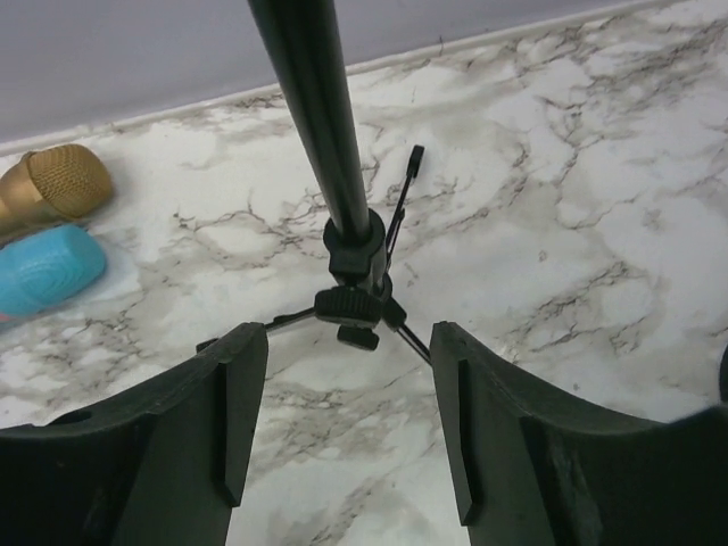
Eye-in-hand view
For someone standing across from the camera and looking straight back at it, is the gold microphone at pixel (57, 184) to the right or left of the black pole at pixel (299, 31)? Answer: right
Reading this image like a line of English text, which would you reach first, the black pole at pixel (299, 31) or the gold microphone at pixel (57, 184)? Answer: the gold microphone
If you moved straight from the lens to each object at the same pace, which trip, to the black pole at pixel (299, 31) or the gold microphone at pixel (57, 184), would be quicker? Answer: the black pole
